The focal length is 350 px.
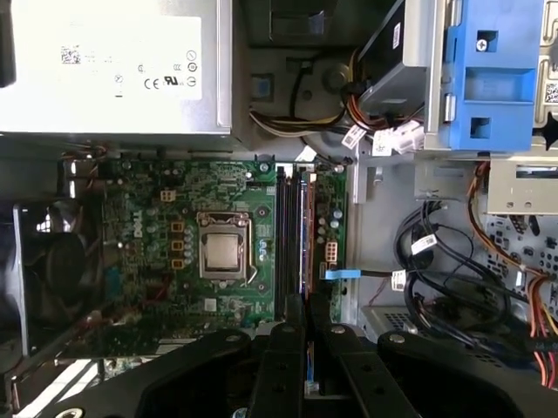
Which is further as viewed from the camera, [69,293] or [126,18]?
[69,293]

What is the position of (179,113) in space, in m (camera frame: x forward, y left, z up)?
(0.186, 0.054, 0.054)

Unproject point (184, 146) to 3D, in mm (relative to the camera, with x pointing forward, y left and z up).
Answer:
(286, 79, 55)

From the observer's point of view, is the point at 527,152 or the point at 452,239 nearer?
the point at 527,152

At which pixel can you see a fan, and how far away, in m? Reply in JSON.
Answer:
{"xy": [52, 260], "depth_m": 0.225}

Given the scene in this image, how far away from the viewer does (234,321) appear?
33.9 centimetres

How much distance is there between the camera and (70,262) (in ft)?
0.806

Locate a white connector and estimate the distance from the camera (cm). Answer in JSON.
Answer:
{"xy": [330, 252], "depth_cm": 33.0}

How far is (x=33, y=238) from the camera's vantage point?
204 mm

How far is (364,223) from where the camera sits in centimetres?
35.5

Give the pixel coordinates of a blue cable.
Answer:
(343,274)

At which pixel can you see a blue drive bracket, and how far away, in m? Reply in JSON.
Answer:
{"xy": [488, 78], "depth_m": 0.179}

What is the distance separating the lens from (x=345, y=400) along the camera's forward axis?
8.5cm

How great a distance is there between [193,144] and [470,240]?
28.2 centimetres

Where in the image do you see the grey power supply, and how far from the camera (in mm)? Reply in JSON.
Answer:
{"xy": [113, 62], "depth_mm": 183}

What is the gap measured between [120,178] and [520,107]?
317mm

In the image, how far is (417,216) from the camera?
1.125 ft

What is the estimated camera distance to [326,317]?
13.5cm

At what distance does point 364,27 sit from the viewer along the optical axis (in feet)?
0.857

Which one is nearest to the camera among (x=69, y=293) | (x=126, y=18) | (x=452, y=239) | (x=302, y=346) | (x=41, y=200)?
(x=302, y=346)

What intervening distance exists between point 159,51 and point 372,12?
0.142 metres

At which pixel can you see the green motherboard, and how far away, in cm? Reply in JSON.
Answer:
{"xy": [139, 191], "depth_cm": 33.3}

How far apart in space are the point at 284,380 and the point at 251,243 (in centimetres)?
25.5
